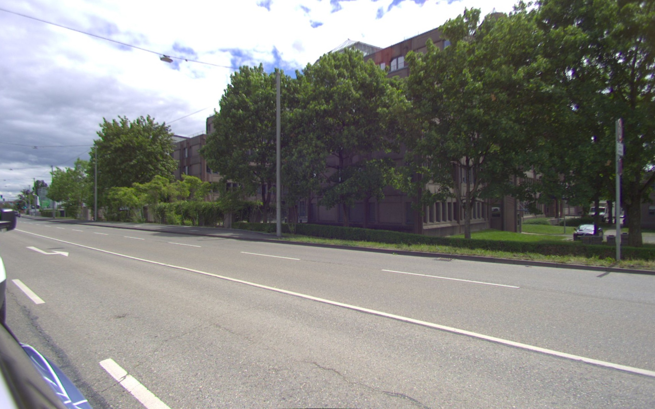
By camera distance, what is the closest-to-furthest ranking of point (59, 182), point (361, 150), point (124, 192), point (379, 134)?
point (379, 134), point (361, 150), point (124, 192), point (59, 182)

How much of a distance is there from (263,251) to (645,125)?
15.4 m

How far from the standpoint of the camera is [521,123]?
15.6m

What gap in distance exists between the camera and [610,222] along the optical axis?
150ft

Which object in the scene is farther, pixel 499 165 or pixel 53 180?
pixel 53 180

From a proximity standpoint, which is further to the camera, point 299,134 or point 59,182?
point 59,182

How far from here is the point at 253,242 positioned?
17.0 metres

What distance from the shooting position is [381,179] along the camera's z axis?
1939cm

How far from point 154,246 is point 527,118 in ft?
58.1

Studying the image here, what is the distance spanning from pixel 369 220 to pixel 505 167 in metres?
16.6

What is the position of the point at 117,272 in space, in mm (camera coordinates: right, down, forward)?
(-4933, 1626, 8198)

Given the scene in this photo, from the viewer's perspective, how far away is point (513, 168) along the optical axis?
607 inches

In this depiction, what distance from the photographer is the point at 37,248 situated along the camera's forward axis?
14.1 metres

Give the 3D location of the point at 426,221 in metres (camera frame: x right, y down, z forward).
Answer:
(8.59, 1.45, 28.16)

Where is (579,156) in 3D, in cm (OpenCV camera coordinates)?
(1046, -183, 1385)

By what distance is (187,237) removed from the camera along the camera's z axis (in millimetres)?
20728

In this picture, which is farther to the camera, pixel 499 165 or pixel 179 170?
pixel 179 170

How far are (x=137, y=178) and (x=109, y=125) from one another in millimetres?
7593

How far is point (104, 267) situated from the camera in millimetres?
9162

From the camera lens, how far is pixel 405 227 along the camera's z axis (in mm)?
28039

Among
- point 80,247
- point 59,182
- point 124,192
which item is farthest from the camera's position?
point 59,182

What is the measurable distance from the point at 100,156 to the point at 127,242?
3851 centimetres

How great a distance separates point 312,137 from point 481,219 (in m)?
25.4
